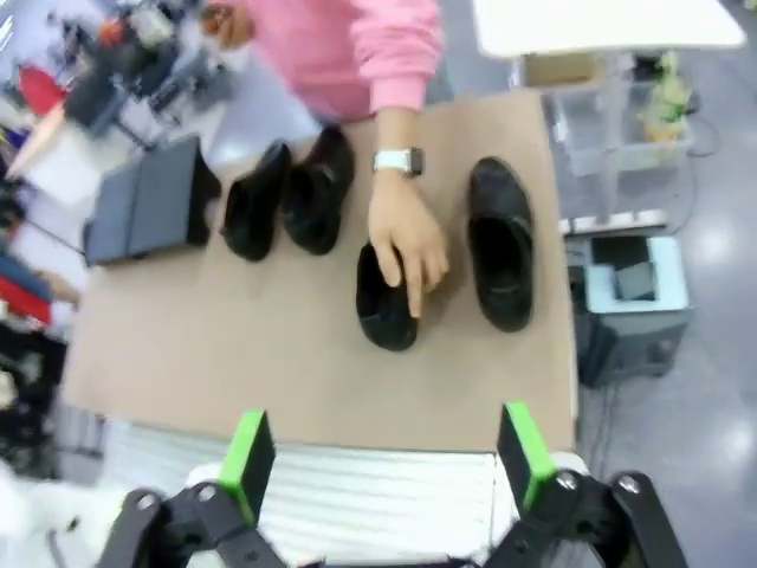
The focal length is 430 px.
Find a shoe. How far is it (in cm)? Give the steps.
Location: (381, 317)
Edge pixels: (362, 247), (399, 351)
Size in the image = sqrt((399 - 362)^2 + (351 - 247)^2) = 110 px
Physical size ≈ 14.8 cm
Depth = focal length * physical size / size in the image = 430 * 14.8 / 110 = 57.9 cm
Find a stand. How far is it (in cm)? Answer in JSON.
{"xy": [148, 205], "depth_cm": 87.4}
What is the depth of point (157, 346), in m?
0.812
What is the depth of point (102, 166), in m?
3.204
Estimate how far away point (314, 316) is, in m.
0.680
